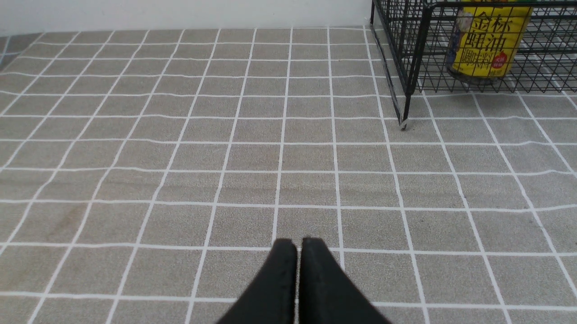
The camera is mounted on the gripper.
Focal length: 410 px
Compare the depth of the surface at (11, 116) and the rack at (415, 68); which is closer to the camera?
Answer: It looks like the rack at (415, 68) is nearer.
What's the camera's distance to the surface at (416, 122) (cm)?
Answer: Looks like 39.4 cm.
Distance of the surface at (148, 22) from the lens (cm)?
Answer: Depth: 55.4 cm.
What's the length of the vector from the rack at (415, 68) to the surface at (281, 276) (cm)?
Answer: Approximately 28.8 cm.
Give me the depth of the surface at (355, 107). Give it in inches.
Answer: 16.3 in, roughly.
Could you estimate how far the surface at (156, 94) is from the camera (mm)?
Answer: 440 mm from the camera.
